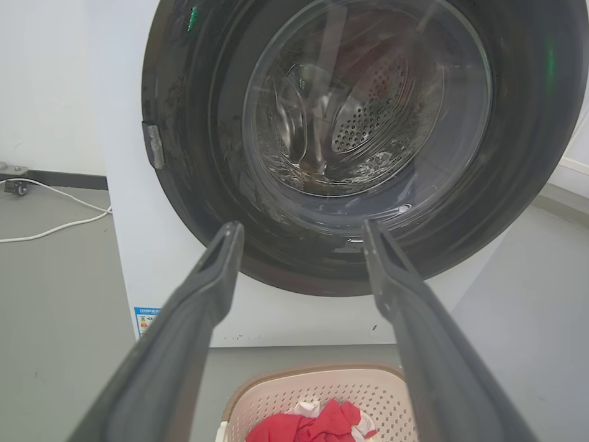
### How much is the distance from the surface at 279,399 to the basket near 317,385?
roughly 0.063 m

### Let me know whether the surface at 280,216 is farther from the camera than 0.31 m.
yep

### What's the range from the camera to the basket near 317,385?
roughly 0.497 m

